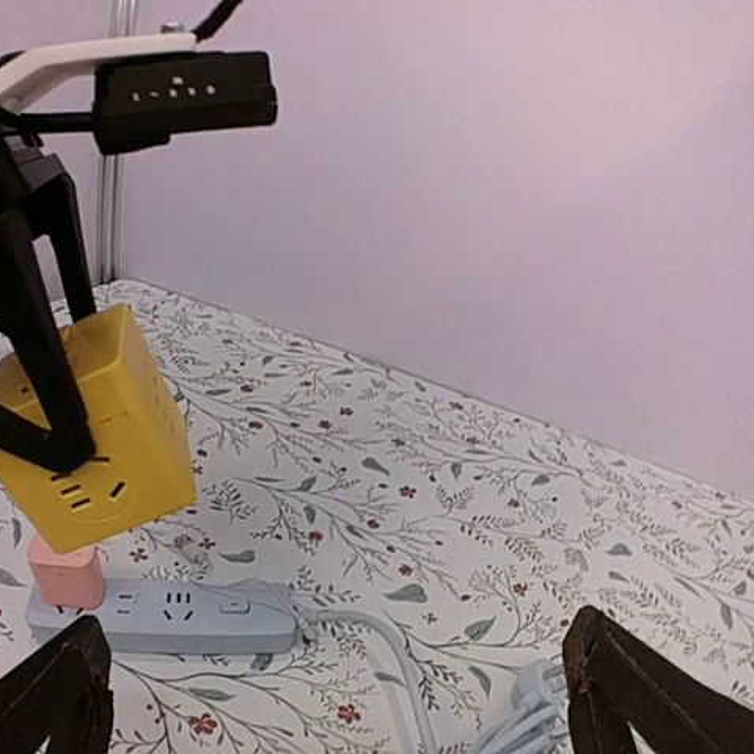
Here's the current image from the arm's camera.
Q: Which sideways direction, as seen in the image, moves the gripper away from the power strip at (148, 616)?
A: right
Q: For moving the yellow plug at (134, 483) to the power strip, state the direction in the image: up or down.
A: down
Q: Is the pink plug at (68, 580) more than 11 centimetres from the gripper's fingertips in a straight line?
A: yes
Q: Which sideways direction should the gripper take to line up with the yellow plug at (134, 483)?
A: left
